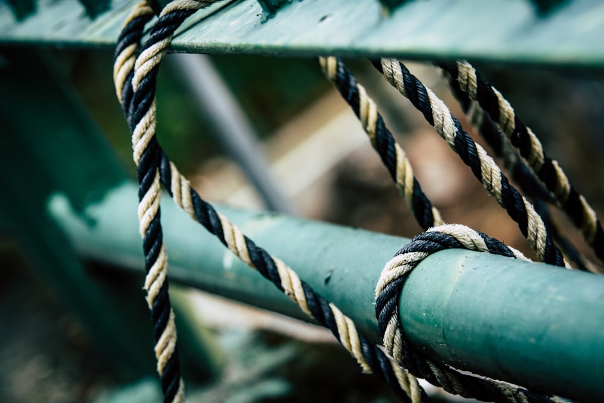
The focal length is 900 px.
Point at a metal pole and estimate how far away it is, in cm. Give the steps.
Location: (229, 124)
Edges: (183, 53), (289, 214)
Apparent size = √((289 − 183)² + (214 − 53)²) = 193 px
Actual size ≈ 16.0 cm
Distance from the camera = focal length × actual size ÷ apparent size = 900 × 16.0 ÷ 193 = 74.6 cm
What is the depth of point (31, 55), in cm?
41.4
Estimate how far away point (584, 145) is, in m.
1.01
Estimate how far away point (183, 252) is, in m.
0.35
